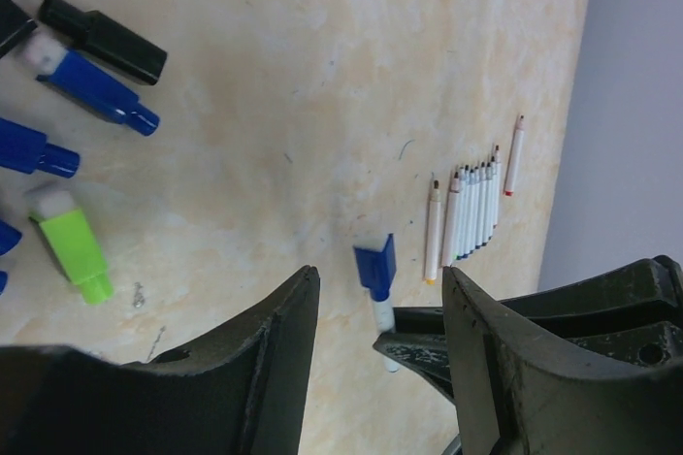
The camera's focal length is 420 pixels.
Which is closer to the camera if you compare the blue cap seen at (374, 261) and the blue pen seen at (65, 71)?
blue pen
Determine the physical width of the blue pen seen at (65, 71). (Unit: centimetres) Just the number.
1.2
